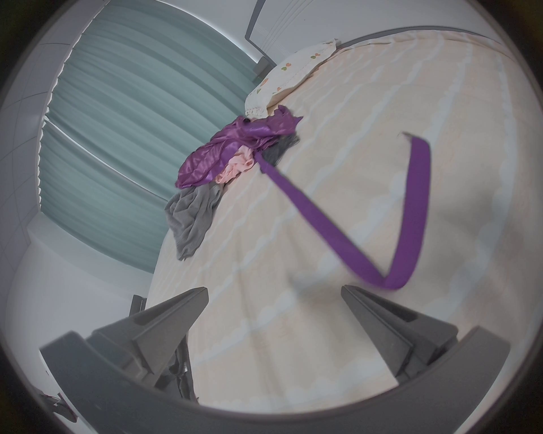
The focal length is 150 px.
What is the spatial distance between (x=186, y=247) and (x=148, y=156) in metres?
1.47

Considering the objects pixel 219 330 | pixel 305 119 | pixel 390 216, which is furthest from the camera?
pixel 305 119

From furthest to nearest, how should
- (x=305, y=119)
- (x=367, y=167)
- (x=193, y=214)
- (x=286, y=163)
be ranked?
1. (x=193, y=214)
2. (x=305, y=119)
3. (x=286, y=163)
4. (x=367, y=167)

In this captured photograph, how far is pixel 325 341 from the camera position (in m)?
0.08

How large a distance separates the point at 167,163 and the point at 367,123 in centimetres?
166.7

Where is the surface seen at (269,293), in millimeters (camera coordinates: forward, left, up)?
(134, 2, -74)

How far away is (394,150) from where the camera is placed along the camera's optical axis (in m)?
0.10

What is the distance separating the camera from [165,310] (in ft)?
0.17

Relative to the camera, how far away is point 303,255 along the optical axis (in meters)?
0.13

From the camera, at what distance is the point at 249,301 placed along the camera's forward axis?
147 millimetres

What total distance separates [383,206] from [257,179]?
220mm

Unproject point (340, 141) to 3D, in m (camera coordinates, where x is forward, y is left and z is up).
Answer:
(0.159, -0.086, 0.094)

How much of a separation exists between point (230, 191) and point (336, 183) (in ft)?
0.91

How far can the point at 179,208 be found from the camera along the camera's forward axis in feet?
1.07

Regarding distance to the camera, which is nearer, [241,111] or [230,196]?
[230,196]

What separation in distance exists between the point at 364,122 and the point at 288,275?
7.73 inches

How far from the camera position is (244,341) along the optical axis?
123 mm

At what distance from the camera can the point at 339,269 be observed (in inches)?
3.92

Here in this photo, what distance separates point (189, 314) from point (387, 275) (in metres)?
0.12

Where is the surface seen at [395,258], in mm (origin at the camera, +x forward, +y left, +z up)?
(75, -80, -26)

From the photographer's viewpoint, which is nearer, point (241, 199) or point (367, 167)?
point (367, 167)

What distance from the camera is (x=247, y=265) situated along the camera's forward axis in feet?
0.58

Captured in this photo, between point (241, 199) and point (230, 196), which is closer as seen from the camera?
point (241, 199)
